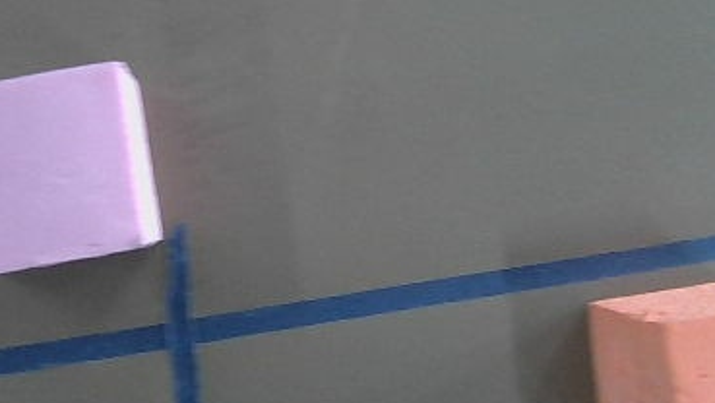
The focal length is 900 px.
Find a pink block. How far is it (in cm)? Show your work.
Position in the image: (39, 169)
Opposite edges: (21, 78), (52, 261)
Span in pixels = sqrt((52 - 21)^2 + (261 - 78)^2) = 186 px
True span ≈ 6.0 cm
Depth = focal length * true span / span in pixels = 900 * 6.0 / 186 = 29.0 cm
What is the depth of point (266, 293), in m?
0.352
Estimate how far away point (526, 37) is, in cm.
36.7
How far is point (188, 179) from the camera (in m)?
0.351
